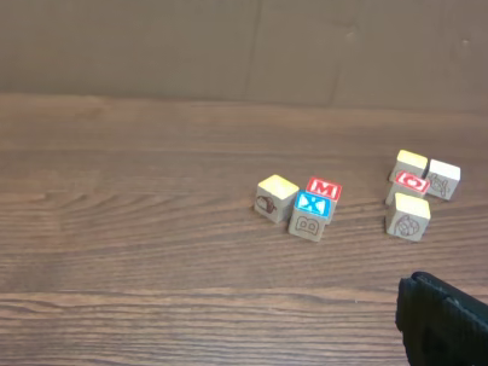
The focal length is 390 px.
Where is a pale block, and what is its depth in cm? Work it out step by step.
Location: (445, 173)
Endpoints: (436, 196), (447, 163)
Apparent size = sqrt((447 - 436)^2 + (196 - 163)^2) = 35 px
Real size ≈ 4.0 cm
Depth = focal length * real size / apparent size = 390 * 4.0 / 35 = 44.6 cm
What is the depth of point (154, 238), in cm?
34.8
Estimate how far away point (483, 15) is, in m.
0.600
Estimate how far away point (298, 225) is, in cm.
35.9
